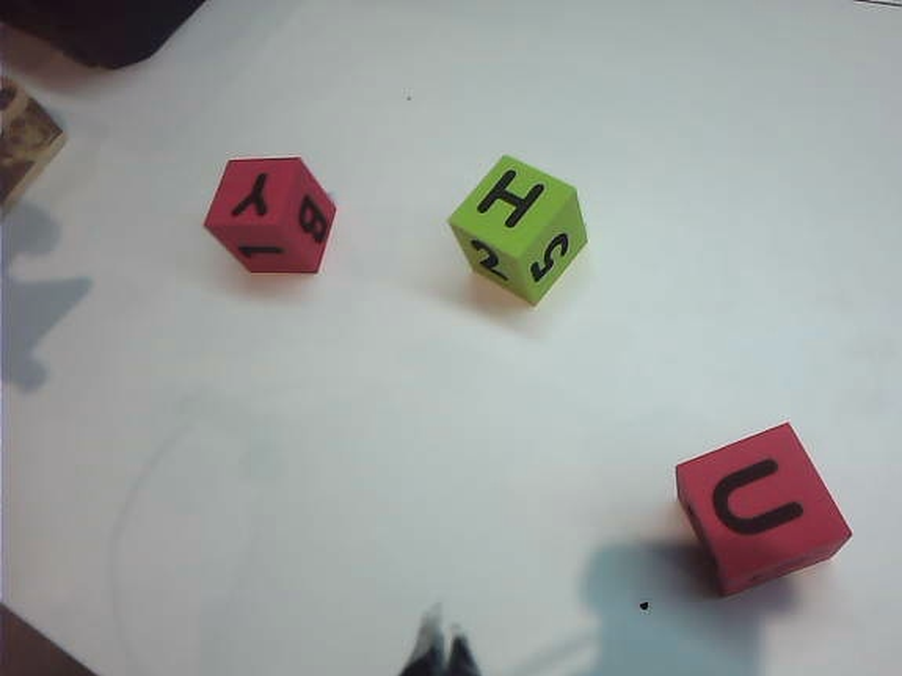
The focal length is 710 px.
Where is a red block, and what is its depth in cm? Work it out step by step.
Pixel: (761, 510)
Edge pixels: (698, 537), (821, 480)
Size in pixels = sqrt((821 - 698)^2 + (537 - 480)^2) = 136 px
Real size: about 5.3 cm
Depth = focal length * real size / size in pixels = 710 * 5.3 / 136 = 27.7 cm
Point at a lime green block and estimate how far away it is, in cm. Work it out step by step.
Pixel: (518, 226)
Edge pixels: (474, 189), (567, 264)
Size in pixels = sqrt((567 - 474)^2 + (264 - 189)^2) = 119 px
Real size: about 6.6 cm
Depth = focal length * real size / size in pixels = 710 * 6.6 / 119 = 39.4 cm
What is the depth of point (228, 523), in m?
0.392
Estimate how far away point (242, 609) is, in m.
0.369
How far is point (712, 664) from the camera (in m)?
0.308
